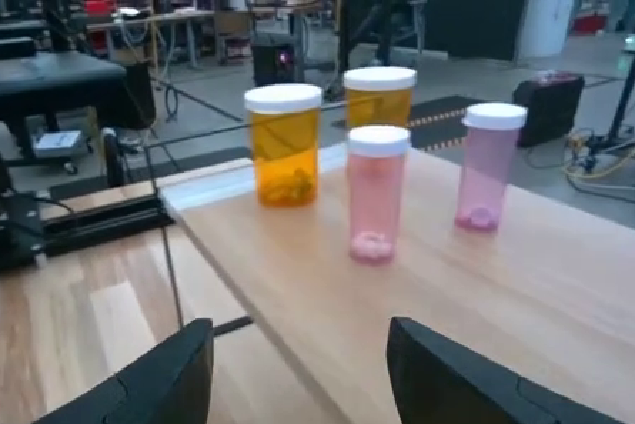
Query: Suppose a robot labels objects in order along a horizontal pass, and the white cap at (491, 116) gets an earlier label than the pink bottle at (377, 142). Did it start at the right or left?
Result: Right.
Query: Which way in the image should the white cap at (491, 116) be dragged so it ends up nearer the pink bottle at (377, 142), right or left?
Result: Left.
